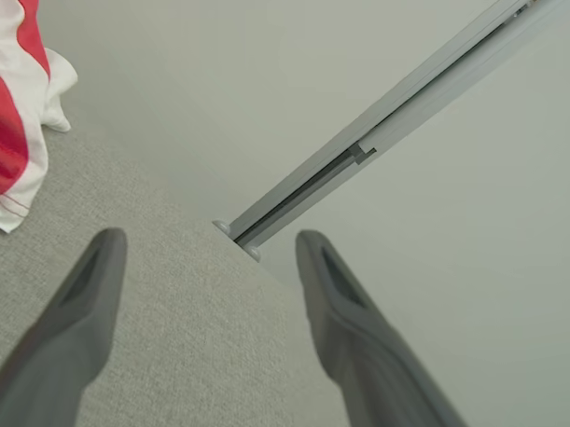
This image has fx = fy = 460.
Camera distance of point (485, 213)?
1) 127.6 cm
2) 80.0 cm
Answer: 2)
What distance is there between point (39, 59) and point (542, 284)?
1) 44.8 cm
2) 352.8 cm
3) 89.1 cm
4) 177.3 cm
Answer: 3)
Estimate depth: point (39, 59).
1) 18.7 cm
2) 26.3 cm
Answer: 2)
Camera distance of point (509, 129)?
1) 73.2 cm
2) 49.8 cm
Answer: 1)
